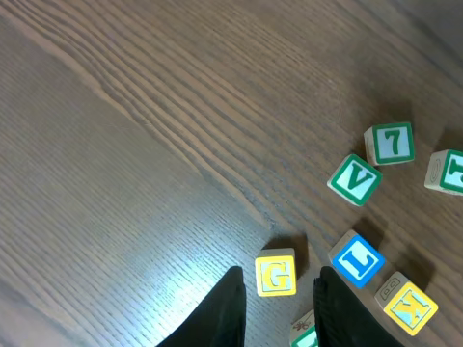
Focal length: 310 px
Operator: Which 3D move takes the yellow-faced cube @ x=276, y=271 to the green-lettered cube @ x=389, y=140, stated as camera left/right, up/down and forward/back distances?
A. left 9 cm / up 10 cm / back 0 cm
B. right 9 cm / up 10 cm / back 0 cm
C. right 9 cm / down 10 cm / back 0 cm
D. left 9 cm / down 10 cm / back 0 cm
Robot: B
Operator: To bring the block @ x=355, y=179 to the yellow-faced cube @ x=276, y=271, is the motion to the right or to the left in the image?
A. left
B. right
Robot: A
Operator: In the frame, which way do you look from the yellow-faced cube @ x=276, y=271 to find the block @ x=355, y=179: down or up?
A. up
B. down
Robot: A
